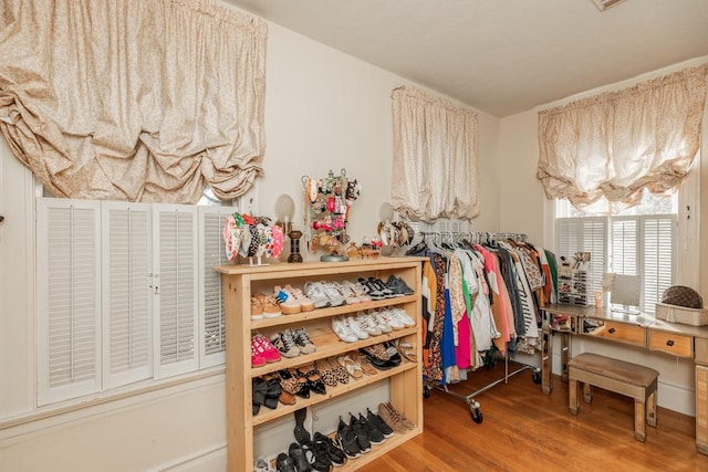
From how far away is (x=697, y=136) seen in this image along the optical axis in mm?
2615

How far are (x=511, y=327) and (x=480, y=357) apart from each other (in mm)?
366

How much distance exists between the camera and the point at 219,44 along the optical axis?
1.91 m

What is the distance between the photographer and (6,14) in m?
1.37

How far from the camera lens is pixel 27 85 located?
53.6 inches

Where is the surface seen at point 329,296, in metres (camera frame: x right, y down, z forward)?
(-0.16, 0.38, 2.05)

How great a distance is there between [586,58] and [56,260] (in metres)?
3.74

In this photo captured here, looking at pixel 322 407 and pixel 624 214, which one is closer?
pixel 322 407

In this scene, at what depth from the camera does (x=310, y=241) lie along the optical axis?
89.7 inches

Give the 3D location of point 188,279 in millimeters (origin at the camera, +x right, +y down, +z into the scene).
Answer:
(-922, 241, 1808)

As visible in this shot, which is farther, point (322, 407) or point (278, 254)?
point (322, 407)

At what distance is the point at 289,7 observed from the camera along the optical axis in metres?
2.00

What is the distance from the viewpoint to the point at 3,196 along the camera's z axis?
54.1 inches

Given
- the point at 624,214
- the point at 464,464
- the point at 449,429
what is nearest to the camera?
the point at 464,464

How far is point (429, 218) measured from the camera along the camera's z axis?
3096 millimetres

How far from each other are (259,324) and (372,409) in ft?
4.71

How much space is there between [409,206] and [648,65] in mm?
2328

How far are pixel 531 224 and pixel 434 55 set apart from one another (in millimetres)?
2219

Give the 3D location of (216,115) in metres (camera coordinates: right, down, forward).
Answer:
(-0.79, -0.70, 1.87)

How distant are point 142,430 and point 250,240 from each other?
1125 millimetres

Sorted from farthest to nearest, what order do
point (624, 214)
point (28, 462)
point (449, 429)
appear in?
point (624, 214) → point (449, 429) → point (28, 462)

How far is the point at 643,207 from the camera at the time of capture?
2.95 m

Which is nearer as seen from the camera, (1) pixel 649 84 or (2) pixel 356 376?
(2) pixel 356 376
